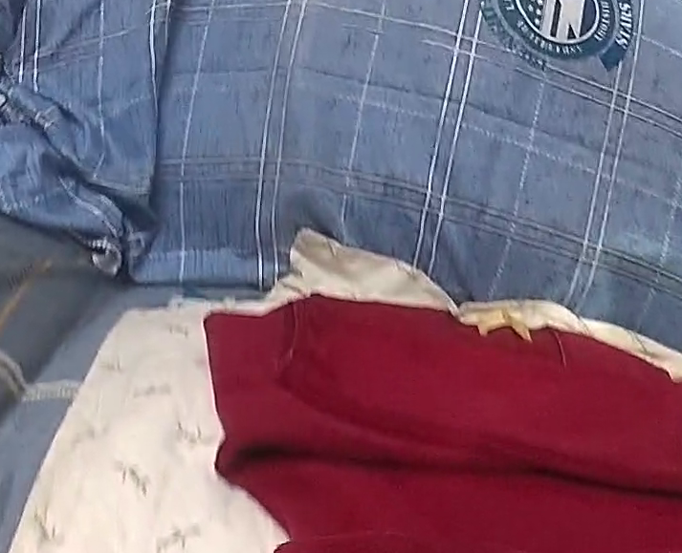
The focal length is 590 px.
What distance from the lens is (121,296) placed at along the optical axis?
0.531m

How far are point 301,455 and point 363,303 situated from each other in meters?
0.186

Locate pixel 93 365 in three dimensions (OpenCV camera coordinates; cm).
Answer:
(-19.5, 6.1, 43.8)

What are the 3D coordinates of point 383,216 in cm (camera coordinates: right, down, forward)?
(3.9, -5.8, 57.0)

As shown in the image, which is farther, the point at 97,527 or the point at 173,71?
the point at 173,71

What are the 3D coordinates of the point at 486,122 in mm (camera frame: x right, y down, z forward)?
(138, -157, 563)

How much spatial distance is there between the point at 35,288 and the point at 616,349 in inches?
20.03

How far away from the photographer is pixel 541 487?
33.3 centimetres

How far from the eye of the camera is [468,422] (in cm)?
35.7

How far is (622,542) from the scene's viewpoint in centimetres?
29.5

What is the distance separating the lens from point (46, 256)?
455 mm

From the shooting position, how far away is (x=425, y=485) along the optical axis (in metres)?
0.319

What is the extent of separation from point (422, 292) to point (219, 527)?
337 millimetres

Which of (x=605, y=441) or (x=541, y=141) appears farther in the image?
(x=541, y=141)

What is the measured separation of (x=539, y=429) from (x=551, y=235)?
0.258m

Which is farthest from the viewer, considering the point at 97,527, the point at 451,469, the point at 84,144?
the point at 84,144

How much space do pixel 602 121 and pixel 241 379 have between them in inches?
17.42

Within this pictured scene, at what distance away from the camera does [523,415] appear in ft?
1.235

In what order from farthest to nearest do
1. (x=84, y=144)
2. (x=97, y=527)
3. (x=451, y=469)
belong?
(x=84, y=144) → (x=451, y=469) → (x=97, y=527)

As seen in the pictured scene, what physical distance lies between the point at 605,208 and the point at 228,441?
0.441m

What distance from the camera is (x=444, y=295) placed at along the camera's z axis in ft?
1.902

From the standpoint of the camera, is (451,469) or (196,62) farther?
(196,62)

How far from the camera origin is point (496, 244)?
1.870 feet
